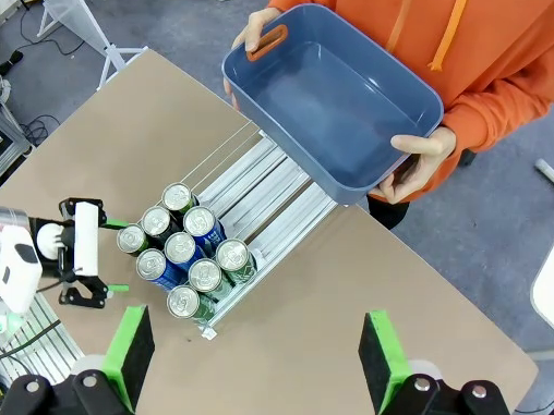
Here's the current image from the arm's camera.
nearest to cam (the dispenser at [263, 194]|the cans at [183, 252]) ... cans
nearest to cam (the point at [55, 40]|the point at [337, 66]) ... point at [337, 66]
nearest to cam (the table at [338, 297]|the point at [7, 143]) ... table at [338, 297]
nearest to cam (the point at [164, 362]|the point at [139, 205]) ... point at [164, 362]
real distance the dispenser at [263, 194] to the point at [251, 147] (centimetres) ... 11.3
